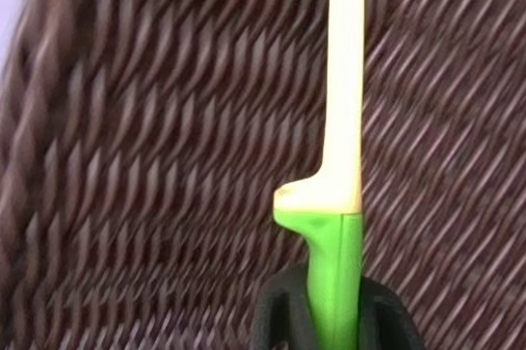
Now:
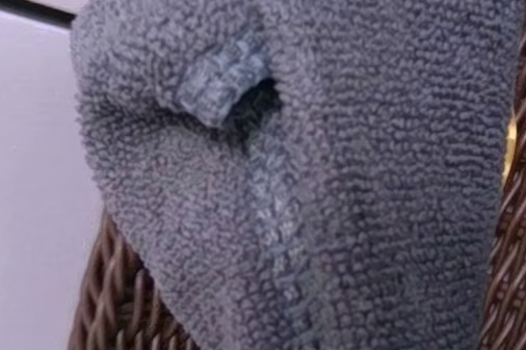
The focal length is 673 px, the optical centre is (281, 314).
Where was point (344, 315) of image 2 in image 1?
moved
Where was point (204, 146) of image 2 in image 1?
out of view
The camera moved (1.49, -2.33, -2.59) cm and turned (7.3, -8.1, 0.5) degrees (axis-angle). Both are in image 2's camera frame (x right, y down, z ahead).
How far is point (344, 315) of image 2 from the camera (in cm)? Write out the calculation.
Match in image 1: it moved, so can't triangulate
Depth ≈ 5.7 cm
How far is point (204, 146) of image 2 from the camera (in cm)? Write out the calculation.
Match in image 1: out of view, so can't triangulate
Depth ≈ 6.2 cm
